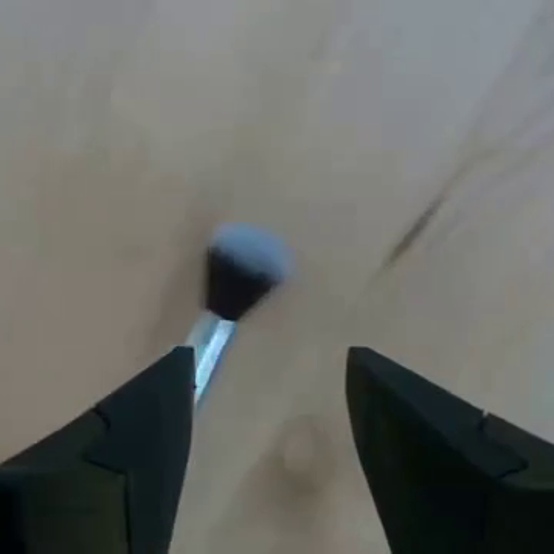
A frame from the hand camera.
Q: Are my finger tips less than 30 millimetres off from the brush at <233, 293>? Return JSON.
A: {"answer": false}
